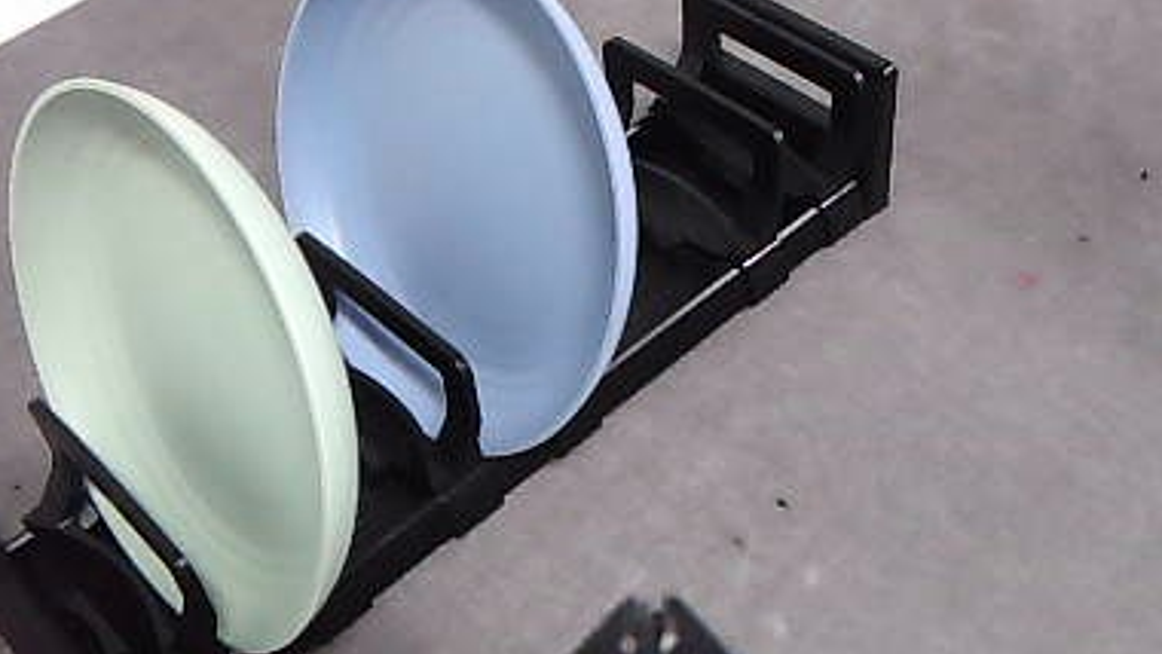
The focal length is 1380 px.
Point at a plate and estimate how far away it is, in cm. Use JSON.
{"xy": [181, 334], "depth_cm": 48.9}
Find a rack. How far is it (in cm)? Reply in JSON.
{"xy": [759, 135], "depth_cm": 56.5}
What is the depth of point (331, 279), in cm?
53.8
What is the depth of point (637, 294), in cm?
59.4
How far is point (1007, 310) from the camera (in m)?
0.584
